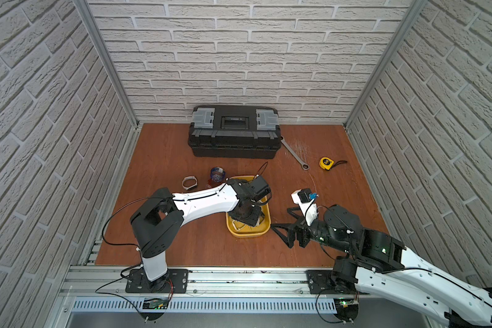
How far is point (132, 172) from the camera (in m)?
1.034
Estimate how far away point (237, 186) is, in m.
0.627
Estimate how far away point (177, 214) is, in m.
0.460
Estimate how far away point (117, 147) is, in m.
1.105
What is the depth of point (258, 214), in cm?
75.4
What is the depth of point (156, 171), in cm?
103.5
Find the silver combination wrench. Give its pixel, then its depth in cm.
(305, 166), 105.4 cm
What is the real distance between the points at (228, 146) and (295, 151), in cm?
35.6
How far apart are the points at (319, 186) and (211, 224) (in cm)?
50.0
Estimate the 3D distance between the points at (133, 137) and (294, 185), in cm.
87.5
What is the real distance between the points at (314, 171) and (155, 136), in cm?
81.6
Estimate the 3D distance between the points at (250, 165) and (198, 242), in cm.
40.8
